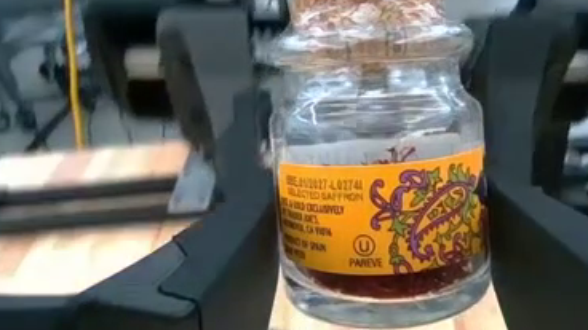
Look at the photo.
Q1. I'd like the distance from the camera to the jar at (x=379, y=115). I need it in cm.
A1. 8.2 cm, roughly.

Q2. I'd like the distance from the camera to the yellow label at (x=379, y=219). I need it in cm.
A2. 8.2 cm, roughly.

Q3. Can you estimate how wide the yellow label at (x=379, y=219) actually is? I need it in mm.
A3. 18 mm, roughly.

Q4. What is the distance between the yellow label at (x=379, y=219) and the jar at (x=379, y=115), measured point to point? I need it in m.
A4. Somewhere around 0.016 m.

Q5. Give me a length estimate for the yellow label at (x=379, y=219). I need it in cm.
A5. Around 3.6 cm long.

